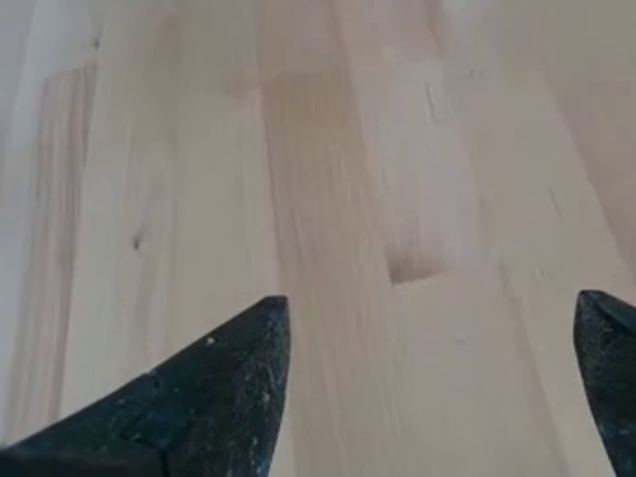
The segment joining the surface at [371, 154] and the surface at [512, 21] has a length of 0.11 m.
The segment joining the surface at [609, 175] and the surface at [227, 344] has a length of 0.22 m.
The segment joining the surface at [136, 166] and the surface at [616, 190] has a length of 0.23 m.
